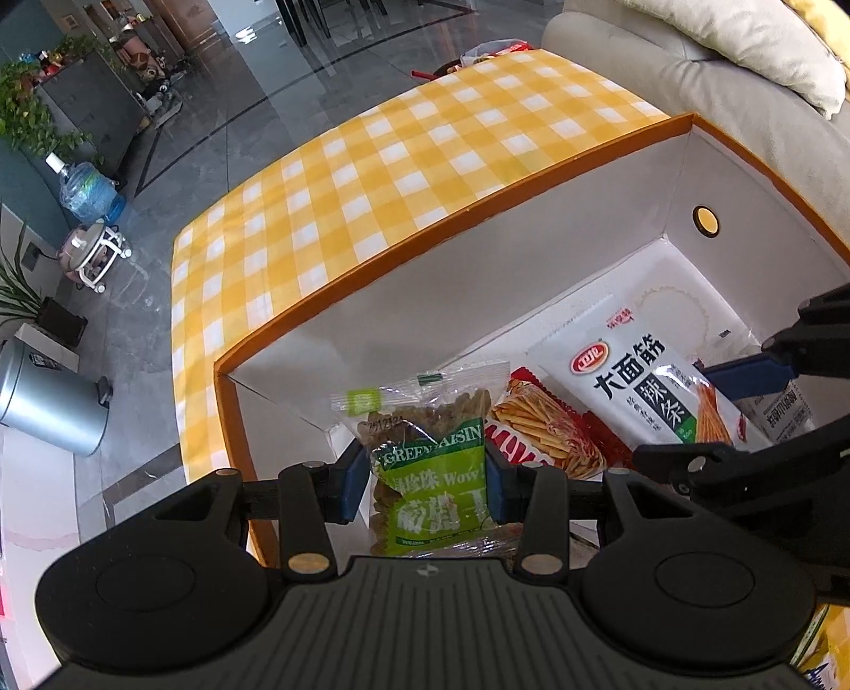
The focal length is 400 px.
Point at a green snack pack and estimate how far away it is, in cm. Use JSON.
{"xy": [420, 427], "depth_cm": 13.0}
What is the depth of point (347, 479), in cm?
10.7
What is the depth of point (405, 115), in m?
0.392
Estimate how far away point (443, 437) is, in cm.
12.8
